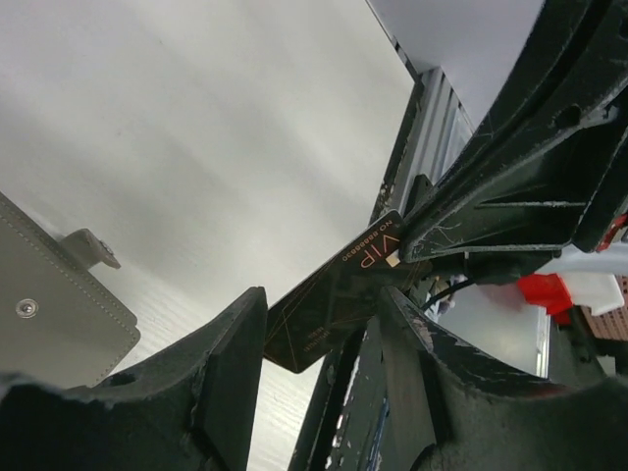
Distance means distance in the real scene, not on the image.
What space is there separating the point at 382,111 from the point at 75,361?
40.5cm

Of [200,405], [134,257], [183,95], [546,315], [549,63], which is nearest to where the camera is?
[200,405]

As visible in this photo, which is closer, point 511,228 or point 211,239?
point 511,228

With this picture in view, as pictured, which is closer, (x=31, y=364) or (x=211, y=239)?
(x=31, y=364)

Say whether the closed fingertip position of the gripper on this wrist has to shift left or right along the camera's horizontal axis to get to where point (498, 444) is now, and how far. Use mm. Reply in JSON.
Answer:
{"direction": "right", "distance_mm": 20}

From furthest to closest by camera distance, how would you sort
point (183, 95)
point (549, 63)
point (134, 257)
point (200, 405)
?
point (183, 95) → point (134, 257) → point (549, 63) → point (200, 405)

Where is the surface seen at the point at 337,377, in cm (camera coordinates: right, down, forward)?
(2.1, 12.8, 38.1)

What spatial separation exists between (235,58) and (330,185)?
140 millimetres

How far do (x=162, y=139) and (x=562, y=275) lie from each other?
0.649 metres

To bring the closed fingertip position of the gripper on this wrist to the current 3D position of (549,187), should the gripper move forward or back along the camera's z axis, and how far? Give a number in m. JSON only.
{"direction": "forward", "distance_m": 0.030}

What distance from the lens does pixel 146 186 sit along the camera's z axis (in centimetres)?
27.2

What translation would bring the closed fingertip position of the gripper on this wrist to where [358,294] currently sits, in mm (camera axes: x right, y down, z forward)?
(17, 7, 35)

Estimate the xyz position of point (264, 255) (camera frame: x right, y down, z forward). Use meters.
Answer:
(-0.039, 0.016, 0.337)

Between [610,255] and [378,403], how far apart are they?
260mm

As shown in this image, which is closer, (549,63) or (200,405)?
(200,405)

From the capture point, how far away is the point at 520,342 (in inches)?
28.55

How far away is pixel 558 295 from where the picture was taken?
716 mm

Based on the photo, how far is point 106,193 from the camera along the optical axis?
25.3cm

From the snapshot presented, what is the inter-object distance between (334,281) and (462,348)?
0.320 ft

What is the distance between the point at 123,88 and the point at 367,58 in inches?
11.97

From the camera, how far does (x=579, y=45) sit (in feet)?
0.506

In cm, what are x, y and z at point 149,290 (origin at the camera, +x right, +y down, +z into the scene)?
(-10.2, 3.4, 26.5)

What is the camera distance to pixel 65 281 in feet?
0.681

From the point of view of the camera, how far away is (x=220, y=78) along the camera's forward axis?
326 mm

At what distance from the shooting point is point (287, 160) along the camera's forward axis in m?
0.370

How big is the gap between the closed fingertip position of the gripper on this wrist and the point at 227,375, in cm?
6.6

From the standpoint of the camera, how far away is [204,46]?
319mm
